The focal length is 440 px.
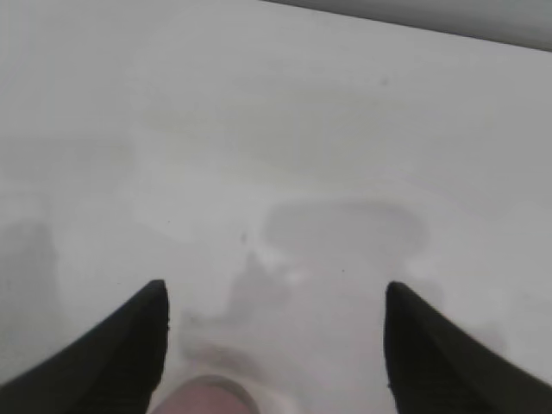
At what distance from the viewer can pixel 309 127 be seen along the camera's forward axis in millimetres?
242

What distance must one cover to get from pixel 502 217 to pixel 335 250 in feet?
0.272

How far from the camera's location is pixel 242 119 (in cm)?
24.9

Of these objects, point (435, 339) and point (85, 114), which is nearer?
point (435, 339)

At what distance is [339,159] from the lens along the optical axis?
0.236 metres

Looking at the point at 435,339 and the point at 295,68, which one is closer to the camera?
the point at 435,339

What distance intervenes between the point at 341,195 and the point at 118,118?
13.8cm

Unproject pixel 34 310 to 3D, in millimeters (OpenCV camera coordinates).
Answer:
(-136, 63, 248)

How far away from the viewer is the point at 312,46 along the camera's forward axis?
0.822 feet

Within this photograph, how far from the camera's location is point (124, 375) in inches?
3.51

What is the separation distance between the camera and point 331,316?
22.3cm

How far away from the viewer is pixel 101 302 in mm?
243

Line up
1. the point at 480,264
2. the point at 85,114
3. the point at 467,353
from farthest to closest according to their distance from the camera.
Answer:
1. the point at 85,114
2. the point at 480,264
3. the point at 467,353

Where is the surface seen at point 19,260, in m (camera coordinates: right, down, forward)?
(-0.148, 0.036, 0.255)

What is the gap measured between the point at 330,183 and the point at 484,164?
7.7 cm

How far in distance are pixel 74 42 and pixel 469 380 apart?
0.933 feet

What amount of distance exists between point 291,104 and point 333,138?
31 mm

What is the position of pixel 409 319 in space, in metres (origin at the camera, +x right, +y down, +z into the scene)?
(0.030, 0.028, 0.101)

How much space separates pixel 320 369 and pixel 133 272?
112 millimetres

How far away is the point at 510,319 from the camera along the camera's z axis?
0.690 feet

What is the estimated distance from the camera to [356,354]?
8.57 inches

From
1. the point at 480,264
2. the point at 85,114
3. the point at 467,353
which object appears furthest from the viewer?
the point at 85,114

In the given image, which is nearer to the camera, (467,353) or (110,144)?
(467,353)
